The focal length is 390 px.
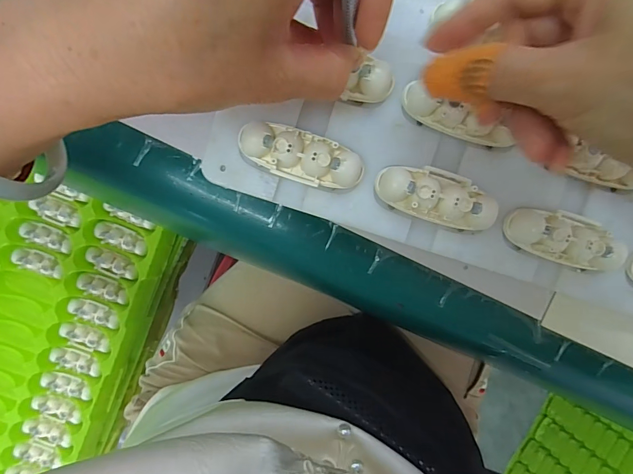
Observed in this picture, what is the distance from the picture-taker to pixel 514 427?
111.5 centimetres

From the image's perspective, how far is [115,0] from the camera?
0.107 meters

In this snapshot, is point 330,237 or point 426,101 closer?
point 426,101

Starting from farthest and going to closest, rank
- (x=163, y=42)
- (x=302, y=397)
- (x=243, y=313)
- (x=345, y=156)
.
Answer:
(x=243, y=313) → (x=302, y=397) → (x=345, y=156) → (x=163, y=42)

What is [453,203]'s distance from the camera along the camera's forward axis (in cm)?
19.5

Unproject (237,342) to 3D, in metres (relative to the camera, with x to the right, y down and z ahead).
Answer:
(-0.075, 0.100, 0.373)

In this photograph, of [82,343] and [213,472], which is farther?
[82,343]

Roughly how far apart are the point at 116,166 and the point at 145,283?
0.789 ft

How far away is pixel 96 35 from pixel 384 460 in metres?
0.280

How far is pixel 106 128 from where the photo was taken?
21.1cm

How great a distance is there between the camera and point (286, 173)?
0.197 metres

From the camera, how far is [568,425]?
1.026 m

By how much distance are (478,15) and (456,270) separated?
0.133 m

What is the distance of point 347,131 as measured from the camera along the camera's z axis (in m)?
0.204

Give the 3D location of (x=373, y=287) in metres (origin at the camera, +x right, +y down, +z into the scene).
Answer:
(0.034, 0.030, 0.236)

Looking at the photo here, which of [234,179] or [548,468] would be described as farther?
[548,468]

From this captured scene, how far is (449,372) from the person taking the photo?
406mm

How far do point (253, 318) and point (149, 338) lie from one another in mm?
198

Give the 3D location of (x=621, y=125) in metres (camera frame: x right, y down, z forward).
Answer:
(0.095, -0.035, 0.122)

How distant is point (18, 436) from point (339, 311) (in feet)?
1.315

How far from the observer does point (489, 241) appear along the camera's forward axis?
0.212 m

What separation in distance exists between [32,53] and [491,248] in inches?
8.28

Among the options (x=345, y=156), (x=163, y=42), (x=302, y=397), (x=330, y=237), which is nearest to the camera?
(x=163, y=42)
